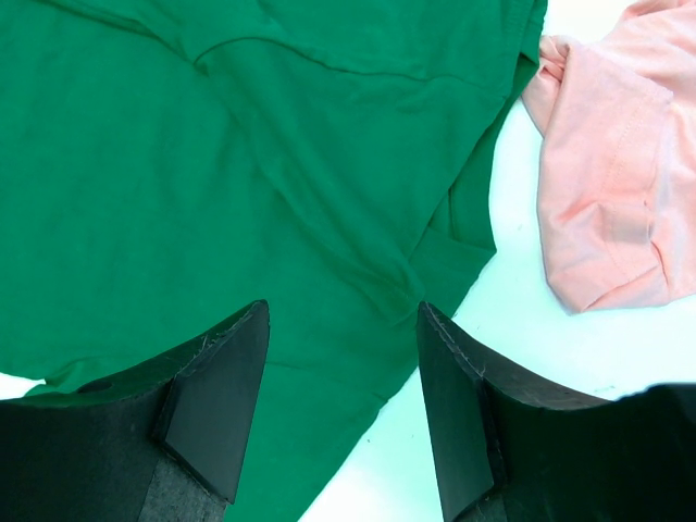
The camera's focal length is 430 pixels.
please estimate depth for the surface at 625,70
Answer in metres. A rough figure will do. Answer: 0.29 m
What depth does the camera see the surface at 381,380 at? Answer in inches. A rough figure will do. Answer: 11 in
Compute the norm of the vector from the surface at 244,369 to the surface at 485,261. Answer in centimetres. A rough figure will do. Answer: 21 cm
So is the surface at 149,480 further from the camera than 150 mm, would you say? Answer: no
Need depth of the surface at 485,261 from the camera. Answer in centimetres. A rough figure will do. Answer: 29 cm
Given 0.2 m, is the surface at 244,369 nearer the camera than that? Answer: yes
